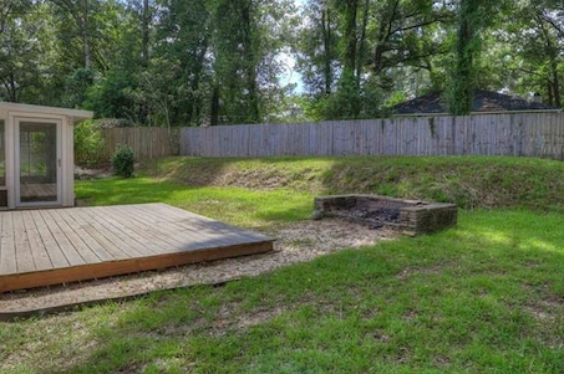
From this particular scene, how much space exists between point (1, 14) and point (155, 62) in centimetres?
870

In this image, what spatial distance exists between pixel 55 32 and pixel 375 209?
24.1m

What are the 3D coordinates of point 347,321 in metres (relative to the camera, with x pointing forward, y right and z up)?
(2.78, 0.44, -0.89)

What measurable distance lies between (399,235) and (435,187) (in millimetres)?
2787

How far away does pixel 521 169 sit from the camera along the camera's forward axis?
7682 mm

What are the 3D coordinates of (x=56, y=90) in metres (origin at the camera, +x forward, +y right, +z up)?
(24.47, -13.35, 5.77)

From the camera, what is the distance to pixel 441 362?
229cm

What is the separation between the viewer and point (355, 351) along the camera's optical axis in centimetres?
240

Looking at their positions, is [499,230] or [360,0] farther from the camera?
[360,0]

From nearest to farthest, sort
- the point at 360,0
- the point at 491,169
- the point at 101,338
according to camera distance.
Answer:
the point at 101,338 → the point at 491,169 → the point at 360,0

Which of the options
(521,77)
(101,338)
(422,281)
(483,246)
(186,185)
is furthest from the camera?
(521,77)

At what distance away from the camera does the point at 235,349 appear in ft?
8.07

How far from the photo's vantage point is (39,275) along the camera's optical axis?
3.52 m

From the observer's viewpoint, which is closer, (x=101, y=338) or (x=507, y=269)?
(x=101, y=338)

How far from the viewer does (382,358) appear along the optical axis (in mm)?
2335

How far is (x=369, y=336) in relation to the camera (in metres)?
2.59

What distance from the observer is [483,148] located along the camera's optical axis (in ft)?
34.5

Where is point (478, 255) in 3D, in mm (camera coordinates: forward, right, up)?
(4313, 2047, -709)

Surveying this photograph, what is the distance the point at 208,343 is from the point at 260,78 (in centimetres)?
1933

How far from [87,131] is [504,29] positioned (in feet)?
65.4

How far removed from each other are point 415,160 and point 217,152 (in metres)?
9.75

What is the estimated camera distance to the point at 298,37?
21899mm
